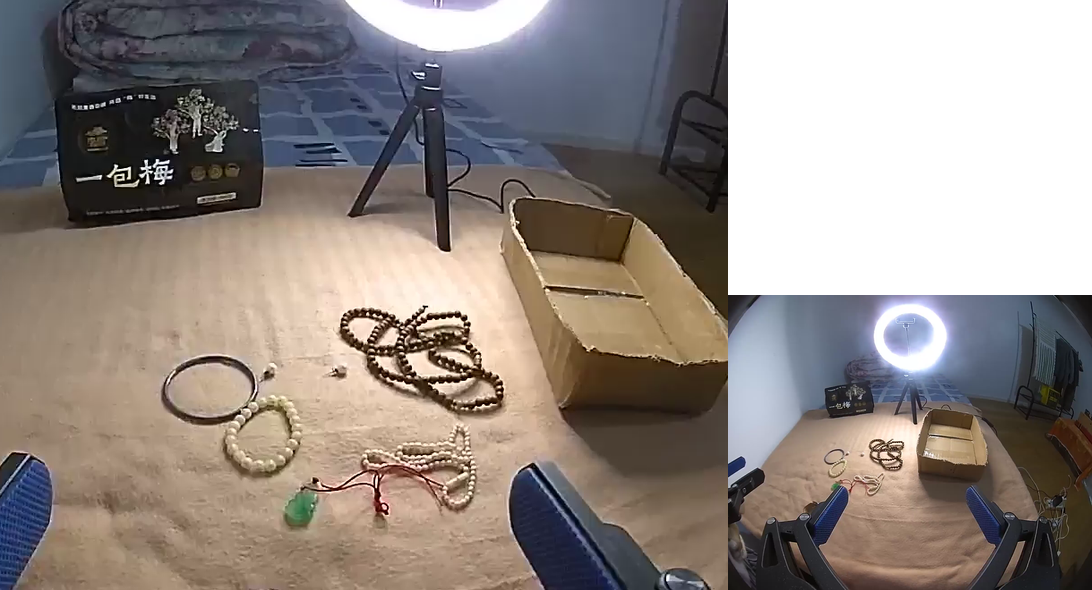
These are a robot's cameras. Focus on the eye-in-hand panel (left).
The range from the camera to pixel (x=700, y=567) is 12 inches.
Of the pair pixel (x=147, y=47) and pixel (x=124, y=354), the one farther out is pixel (x=147, y=47).
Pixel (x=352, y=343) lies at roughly 18 inches from the camera.
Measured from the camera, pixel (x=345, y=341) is 18 inches away.
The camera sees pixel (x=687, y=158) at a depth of 85 inches.
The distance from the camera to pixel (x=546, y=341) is 17 inches.
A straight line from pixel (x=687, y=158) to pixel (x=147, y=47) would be 88 inches long.
